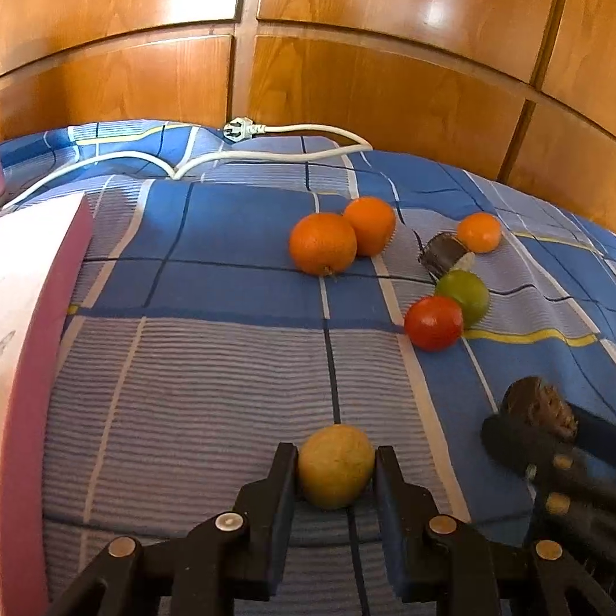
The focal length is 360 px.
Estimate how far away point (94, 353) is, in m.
0.14
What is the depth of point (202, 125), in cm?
34.2
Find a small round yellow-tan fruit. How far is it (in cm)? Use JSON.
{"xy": [335, 467], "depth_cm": 10.6}
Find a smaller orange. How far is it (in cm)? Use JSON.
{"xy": [479, 231], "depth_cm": 25.3}
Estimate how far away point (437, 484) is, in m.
0.13
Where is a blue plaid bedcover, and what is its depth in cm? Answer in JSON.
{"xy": [198, 398], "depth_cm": 13.6}
